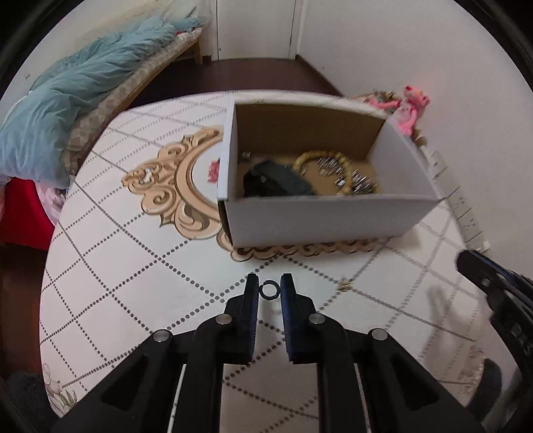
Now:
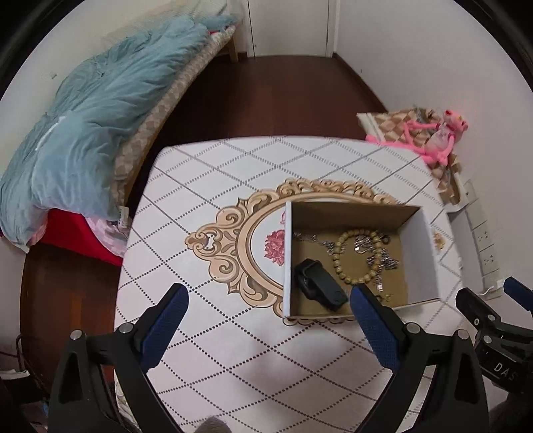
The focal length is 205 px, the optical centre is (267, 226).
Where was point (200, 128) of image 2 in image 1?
hidden
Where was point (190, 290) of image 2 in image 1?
[118, 230]
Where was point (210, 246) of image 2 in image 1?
[146, 180]
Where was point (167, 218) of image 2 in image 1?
[108, 164]
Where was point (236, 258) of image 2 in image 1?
[174, 187]
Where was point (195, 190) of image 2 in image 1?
[140, 136]
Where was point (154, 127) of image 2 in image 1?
[113, 105]
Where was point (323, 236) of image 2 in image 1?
[278, 159]
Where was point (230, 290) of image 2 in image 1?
[163, 222]
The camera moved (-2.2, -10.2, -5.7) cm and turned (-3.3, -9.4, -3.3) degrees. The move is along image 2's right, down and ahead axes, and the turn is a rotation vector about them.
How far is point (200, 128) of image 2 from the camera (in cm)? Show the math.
Same point in image 1: hidden, so can't triangulate
Depth by eye ≈ 109.1 cm
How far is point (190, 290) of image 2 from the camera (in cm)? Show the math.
Same point in image 1: (118, 230)
Lens distortion: too large to triangulate
Depth by eye ≈ 25.4 cm
